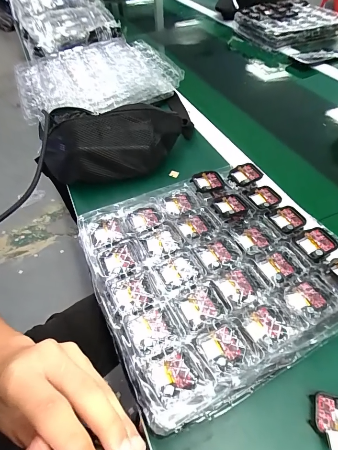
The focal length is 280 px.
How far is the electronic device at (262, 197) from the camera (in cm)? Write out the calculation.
Edge pixels: (256, 188), (274, 206)
Real size ~ 3.8 cm
Size in the image = sqrt((274 - 256)**2 + (206 - 188)**2) = 25 px
Depth = focal length * real size / size in the image = 280 * 3.8 / 25 = 42.6 cm
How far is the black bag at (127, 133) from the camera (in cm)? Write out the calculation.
Edge pixels: (45, 149), (194, 130)
Real size ~ 27.6 cm
Size in the image = sqrt((194 - 45)**2 + (149 - 130)**2) = 150 px
Depth = focal length * real size / size in the image = 280 * 27.6 / 150 = 51.5 cm
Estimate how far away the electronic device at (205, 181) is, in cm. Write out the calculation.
Edge pixels: (193, 183), (222, 179)
Real size ~ 4.3 cm
Size in the image = sqrt((222 - 193)**2 + (183 - 179)**2) = 29 px
Depth = focal length * real size / size in the image = 280 * 4.3 / 29 = 41.5 cm
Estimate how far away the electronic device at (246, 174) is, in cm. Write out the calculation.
Edge pixels: (231, 180), (258, 169)
Real size ~ 4.5 cm
Size in the image = sqrt((258 - 231)**2 + (180 - 169)**2) = 29 px
Depth = focal length * real size / size in the image = 280 * 4.5 / 29 = 43.4 cm
